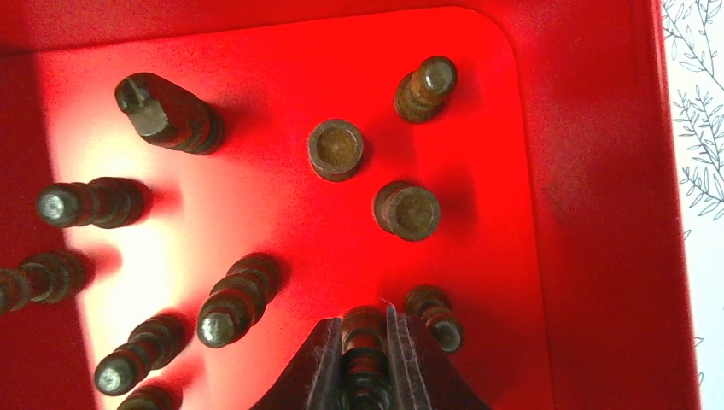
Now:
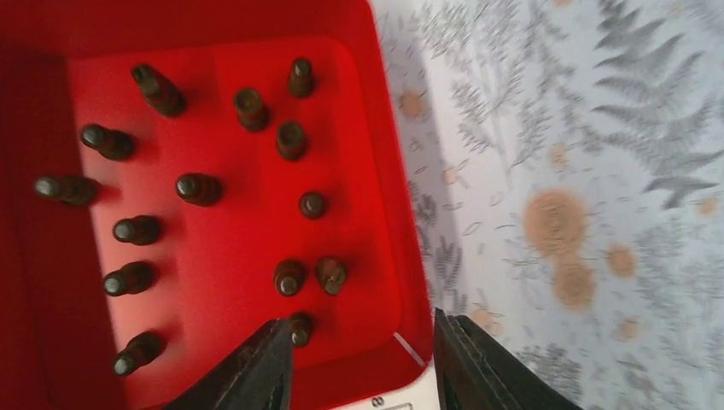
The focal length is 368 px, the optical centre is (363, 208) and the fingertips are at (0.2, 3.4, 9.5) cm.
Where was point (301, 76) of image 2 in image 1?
[436, 93]
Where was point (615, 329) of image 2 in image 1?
out of view
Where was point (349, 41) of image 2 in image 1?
[511, 21]
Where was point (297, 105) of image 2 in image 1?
[411, 135]
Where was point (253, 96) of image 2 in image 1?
[346, 137]
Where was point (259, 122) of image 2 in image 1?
[348, 170]
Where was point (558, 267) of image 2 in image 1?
out of view
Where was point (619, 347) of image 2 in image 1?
out of view
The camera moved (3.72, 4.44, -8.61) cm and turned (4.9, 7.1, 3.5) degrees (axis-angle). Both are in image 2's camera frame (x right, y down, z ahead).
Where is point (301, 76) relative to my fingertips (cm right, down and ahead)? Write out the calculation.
In image 1: (436, 93)
Lens distortion: small
Corrected for the turn = (436, 93) rotated by (-4.9, -7.1, -3.5) degrees = (382, 126)
Disparity in x = 382 - 301 = 81 px
Pixels from centre = 382 - 363 = 19 px
Depth = (focal length * move right - pixels from centre * move ahead) / disparity = (368 * 3.72 - 19 * (-8.61)) / 81 = (1368.96 - (-163.59)) / 81 = 1532.55 / 81 = 18.9 cm
Right of the camera = (x - centre x) * depth / focal length = (301 - 363) * 18.9 / 368 = -3.2 cm
Down from the camera = (y - centre y) * depth / focal length = (76 - 208) * 18.9 / 368 = -6.8 cm
From the fingertips = (right, down, depth) - fingertips = (-3.2, -6.8, 18.9) - (0.2, 3.4, 9.5) = (-3.4, -10.2, 9.4) cm
If I closed now, would that point be between the fingertips? no
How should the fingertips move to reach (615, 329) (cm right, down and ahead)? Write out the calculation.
In image 1: out of view, so can't triangulate
Depth by eye ≈ 24.0 cm
Right of the camera ≈ 16.6 cm
Down from the camera ≈ 8.0 cm
From the fingertips = (right, down, depth) - fingertips = (16.6, 8.0, 24.0) - (0.2, 3.4, 9.5) = (16.4, 4.6, 14.5) cm
If I closed now, would that point be between the fingertips? no
